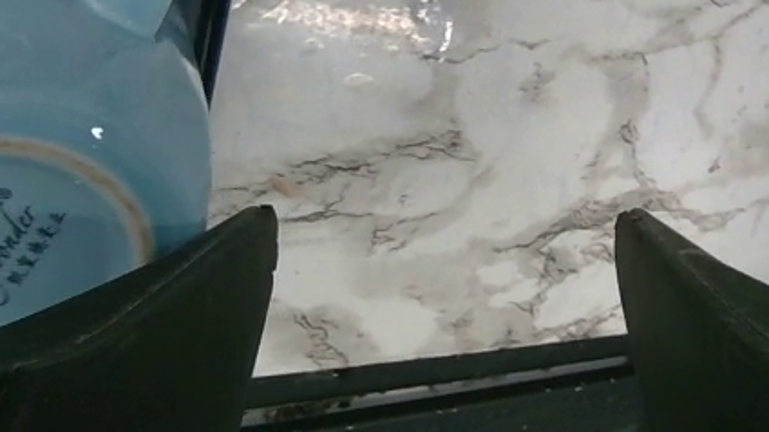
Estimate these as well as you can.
If the photo were rotated 180 degrees, which side would the light blue mug located at [53, 147] end up on, right or left?
=> Right
Starting at the middle of the photo, does the path to the light blue mug located at [53, 147] head away from or towards the left border?
=> Towards
